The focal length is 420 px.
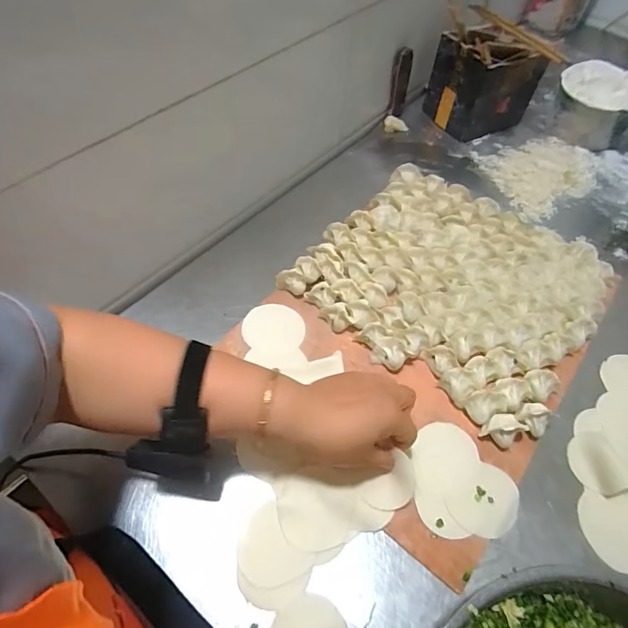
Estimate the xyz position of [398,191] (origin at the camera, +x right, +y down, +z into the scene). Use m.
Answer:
(0.125, -0.183, 0.619)

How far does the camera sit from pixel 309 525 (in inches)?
16.01

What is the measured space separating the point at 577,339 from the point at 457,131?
45.6 centimetres

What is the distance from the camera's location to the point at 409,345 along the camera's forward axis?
0.489 meters

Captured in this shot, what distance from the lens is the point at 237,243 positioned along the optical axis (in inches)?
24.66

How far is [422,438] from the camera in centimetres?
45.2

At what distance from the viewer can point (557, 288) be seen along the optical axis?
53.7cm

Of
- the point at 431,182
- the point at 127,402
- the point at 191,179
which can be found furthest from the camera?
the point at 431,182

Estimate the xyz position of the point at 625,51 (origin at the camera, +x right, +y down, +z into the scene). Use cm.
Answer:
(76.7, -64.6, 102.4)

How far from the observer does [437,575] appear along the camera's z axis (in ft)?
1.281

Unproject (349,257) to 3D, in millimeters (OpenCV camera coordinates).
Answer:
(47, -76, 558)

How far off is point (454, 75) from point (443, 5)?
0.103 m

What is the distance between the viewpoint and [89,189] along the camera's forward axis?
418 mm

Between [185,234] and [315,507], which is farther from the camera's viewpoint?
[185,234]

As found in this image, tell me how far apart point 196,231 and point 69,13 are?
0.301 metres

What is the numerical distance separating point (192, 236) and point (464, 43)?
20.92 inches

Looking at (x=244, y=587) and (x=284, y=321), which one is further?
(x=284, y=321)

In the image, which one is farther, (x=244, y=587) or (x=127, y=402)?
(x=244, y=587)

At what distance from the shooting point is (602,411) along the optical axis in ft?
1.590

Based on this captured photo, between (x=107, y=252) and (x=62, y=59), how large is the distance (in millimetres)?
207

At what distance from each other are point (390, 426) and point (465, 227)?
0.342 m

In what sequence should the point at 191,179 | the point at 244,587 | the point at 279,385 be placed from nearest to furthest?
the point at 279,385 → the point at 244,587 → the point at 191,179

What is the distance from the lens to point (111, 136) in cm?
39.9
